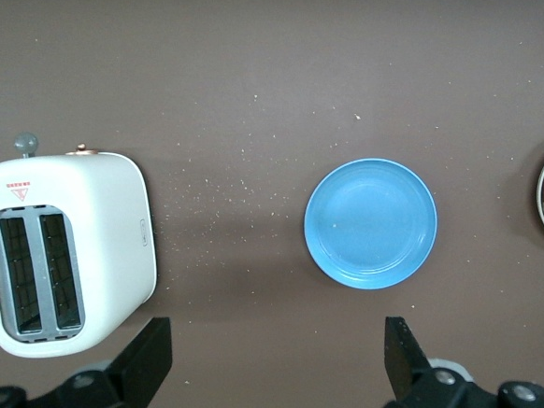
fingers to the toaster forward along the approach axis:
8.5 in
the toaster offset left or right of the fingertips:
left: 9.0 in
